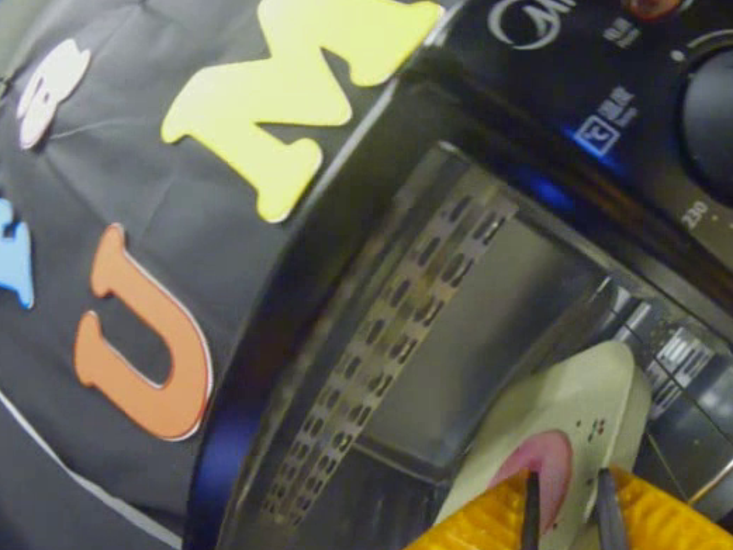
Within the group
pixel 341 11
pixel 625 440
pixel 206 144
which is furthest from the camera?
pixel 206 144

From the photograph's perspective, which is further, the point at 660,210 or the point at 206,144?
the point at 206,144

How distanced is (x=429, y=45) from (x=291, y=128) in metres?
0.494

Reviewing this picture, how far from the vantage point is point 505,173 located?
2.94 inches

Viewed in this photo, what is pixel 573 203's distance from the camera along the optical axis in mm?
71

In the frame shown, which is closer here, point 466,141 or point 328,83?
point 466,141

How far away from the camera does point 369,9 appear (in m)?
0.476

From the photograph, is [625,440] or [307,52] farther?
[307,52]

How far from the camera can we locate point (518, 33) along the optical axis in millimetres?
62

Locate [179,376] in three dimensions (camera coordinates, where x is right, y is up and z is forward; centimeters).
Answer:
(-29.4, -15.5, 62.3)

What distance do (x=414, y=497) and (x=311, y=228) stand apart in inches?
12.92

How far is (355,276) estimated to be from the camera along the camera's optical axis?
9.3 centimetres

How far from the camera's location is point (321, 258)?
0.298ft

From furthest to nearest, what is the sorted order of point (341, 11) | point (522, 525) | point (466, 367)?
point (341, 11)
point (466, 367)
point (522, 525)

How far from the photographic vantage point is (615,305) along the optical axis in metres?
0.243

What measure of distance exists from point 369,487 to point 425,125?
1.065 feet

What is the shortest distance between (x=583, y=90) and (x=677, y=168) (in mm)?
22

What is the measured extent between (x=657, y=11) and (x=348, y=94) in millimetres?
492

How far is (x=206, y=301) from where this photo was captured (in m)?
0.574

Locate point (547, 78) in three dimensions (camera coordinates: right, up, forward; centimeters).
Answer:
(2.6, 3.7, 6.3)

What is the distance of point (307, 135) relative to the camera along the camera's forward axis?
52.1 centimetres

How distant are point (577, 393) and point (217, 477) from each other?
16.4 centimetres

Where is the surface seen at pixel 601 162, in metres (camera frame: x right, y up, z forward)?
(0.036, 0.021, 0.064)
